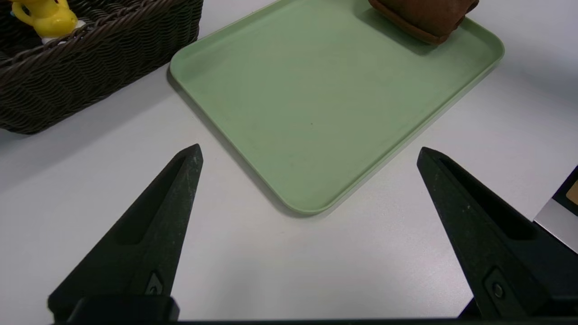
### How far does the point at (424, 18) lie from the point of view of this shot in centimetres? Number only.
36.2

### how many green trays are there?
There is one green tray.

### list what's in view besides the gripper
A green tray, a brown item at the top, a dark woven basket and a yellow object, all around a white surface.

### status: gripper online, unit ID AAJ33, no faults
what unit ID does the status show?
AAJ33

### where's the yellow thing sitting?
in the dark woven basket

